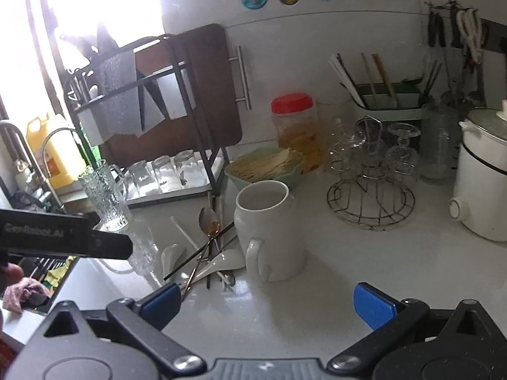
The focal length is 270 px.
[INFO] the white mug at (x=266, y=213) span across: 8.0 centimeters
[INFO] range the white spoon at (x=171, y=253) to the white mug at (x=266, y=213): 22.2 centimeters
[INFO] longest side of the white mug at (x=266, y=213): 14.0 centimeters
